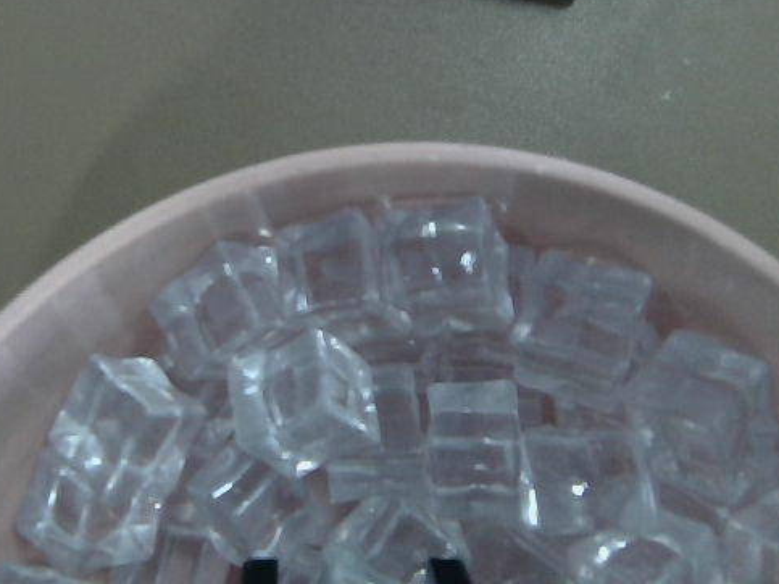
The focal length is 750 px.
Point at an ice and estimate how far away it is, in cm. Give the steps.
Location: (304, 391)
Opposite edges: (235, 429), (370, 375)
Span in the image = √((370 - 235)² + (429 - 375)²) = 145 px
Real span ≈ 3.1 cm
Distance from the camera = focal length · real span / span in the image = 750 · 3.1 / 145 = 16.0 cm
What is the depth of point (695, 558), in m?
0.151
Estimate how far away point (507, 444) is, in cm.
15.8
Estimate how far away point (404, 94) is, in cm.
23.1
